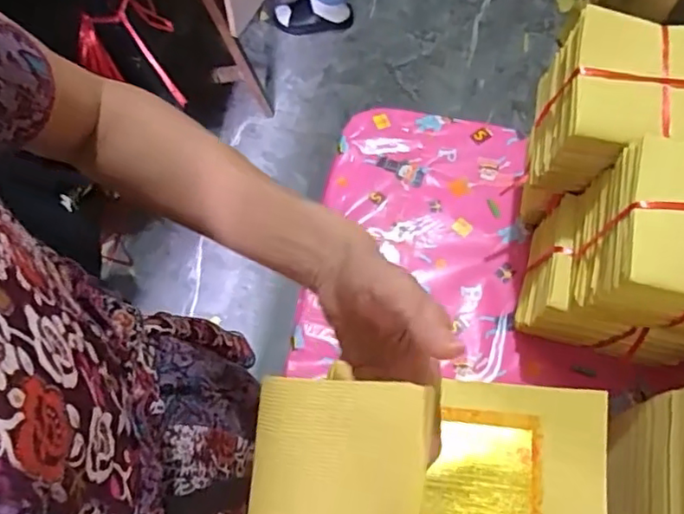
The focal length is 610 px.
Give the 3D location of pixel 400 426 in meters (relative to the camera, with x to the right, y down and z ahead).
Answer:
(0.028, 0.079, 0.281)

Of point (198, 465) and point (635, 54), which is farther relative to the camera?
point (635, 54)

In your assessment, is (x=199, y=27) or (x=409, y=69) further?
(x=409, y=69)

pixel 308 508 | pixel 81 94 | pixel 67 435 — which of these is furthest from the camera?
pixel 81 94

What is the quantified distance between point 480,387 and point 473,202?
0.276 meters

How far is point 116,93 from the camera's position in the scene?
41.0 centimetres

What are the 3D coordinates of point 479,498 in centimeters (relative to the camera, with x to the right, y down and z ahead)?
(11.0, 19.2, 47.6)

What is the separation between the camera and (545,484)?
0.479 metres

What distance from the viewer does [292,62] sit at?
1.748m

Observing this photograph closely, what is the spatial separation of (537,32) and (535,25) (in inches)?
1.04

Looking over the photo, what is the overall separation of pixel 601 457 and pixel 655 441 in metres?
0.058

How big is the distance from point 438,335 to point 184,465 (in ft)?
0.826

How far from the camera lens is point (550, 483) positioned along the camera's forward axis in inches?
18.84

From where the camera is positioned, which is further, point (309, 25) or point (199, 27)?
point (309, 25)

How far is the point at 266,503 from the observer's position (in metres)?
0.302

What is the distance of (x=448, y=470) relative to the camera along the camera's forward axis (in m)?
0.487

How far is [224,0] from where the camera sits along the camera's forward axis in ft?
4.190

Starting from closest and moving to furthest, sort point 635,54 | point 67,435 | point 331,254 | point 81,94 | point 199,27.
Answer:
1. point 67,435
2. point 331,254
3. point 81,94
4. point 635,54
5. point 199,27

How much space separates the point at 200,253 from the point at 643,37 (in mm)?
1195

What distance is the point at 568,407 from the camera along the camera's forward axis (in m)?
0.484

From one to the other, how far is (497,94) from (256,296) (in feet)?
2.749

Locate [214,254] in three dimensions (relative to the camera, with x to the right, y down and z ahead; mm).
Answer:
(-311, -7, 1517)

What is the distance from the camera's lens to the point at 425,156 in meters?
0.731
